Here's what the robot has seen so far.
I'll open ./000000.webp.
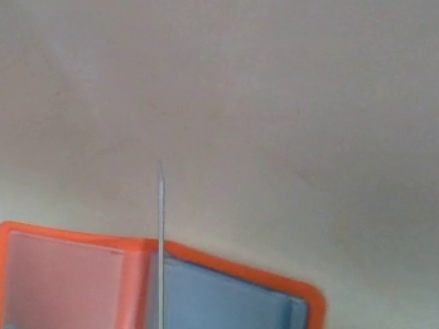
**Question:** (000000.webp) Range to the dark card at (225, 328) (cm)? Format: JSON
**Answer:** {"value_cm": 18.4}

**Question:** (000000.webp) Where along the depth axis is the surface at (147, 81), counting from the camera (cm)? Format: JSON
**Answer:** {"value_cm": 22.0}

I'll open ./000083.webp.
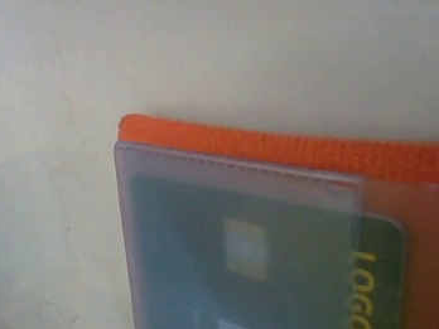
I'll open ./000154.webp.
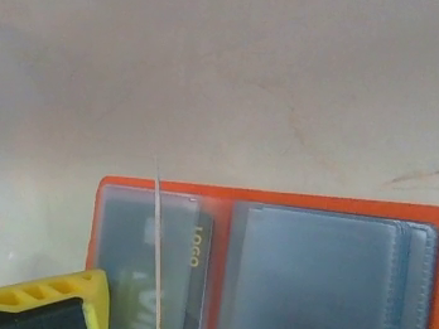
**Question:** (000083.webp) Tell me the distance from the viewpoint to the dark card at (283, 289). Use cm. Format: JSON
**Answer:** {"value_cm": 8.9}

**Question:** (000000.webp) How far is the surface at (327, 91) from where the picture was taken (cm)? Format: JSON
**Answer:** {"value_cm": 17.0}

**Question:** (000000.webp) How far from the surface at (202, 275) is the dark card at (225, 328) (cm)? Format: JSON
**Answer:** {"value_cm": 2.2}

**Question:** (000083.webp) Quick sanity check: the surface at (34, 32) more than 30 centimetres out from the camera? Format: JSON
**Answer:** {"value": false}

